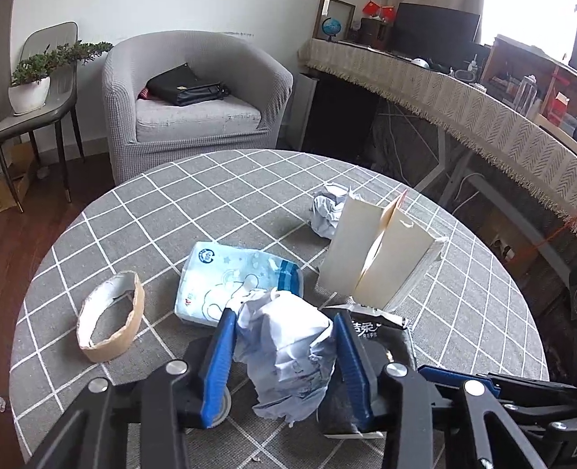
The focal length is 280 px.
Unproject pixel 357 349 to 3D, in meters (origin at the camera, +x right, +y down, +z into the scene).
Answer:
(0.024, 0.039, 0.087)

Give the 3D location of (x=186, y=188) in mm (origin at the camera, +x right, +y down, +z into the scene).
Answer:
(-102, -47, 260)

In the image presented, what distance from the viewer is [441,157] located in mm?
1025

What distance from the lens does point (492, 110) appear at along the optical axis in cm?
57.4

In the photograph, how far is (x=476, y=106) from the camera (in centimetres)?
62.0

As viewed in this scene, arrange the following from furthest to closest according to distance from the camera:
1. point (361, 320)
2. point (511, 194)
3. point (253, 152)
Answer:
point (511, 194)
point (253, 152)
point (361, 320)

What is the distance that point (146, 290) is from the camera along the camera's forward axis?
0.167 metres

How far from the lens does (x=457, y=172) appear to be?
38.86 inches

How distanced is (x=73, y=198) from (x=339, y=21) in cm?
172.5

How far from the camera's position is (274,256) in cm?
18.6

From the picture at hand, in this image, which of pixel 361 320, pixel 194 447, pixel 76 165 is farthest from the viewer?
pixel 76 165

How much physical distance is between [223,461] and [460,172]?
3.991 feet

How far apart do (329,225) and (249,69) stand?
1.048 m

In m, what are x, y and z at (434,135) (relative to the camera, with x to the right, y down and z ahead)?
(0.762, -0.525, 1.227)

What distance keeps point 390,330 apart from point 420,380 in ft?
0.252

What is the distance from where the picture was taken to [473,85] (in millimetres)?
647

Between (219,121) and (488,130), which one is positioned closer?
(488,130)

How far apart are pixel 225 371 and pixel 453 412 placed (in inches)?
3.09

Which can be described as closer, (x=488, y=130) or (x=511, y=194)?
(x=488, y=130)

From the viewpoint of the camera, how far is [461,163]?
3.141 feet

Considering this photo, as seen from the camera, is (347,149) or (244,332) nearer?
(244,332)

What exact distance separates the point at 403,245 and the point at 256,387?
11.2 centimetres

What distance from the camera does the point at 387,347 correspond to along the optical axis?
0.434 feet
